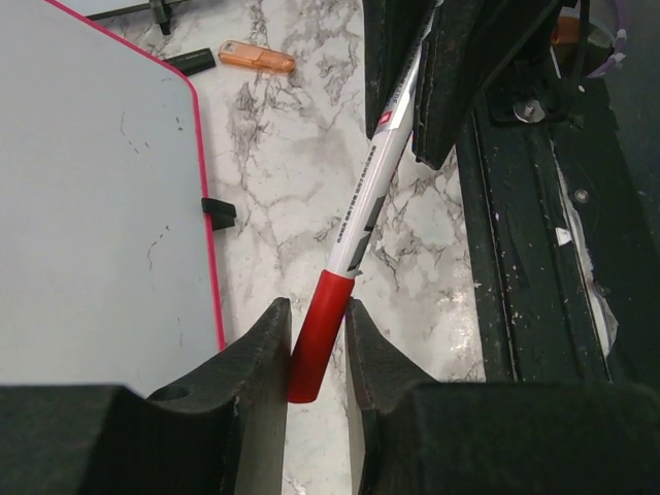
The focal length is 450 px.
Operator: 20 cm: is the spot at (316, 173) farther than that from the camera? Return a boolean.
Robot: True
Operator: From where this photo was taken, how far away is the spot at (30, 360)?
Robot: About 23 cm.
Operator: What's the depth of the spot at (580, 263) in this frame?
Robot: About 35 cm.
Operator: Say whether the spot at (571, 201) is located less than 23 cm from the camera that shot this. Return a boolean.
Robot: False
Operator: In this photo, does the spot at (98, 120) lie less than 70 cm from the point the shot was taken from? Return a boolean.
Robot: True
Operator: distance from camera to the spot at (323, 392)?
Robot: About 33 cm.
